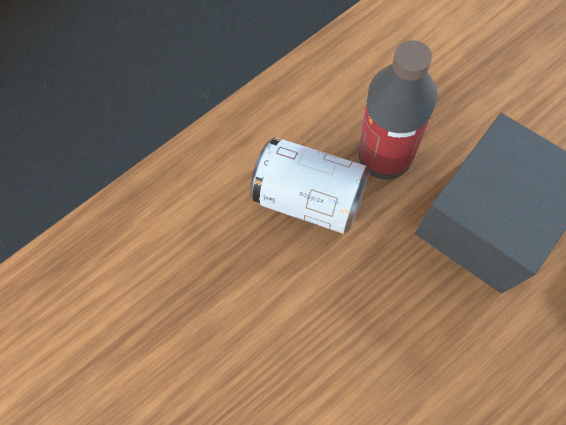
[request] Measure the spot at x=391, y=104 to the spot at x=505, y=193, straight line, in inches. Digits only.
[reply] 5.3
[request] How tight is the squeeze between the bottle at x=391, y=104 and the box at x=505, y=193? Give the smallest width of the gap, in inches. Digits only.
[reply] 1.9
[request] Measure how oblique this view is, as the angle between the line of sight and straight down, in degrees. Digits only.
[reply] 20
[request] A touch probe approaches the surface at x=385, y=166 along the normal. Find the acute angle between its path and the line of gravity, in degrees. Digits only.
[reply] 90
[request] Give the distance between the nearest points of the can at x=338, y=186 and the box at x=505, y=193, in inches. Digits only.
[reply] 2.6
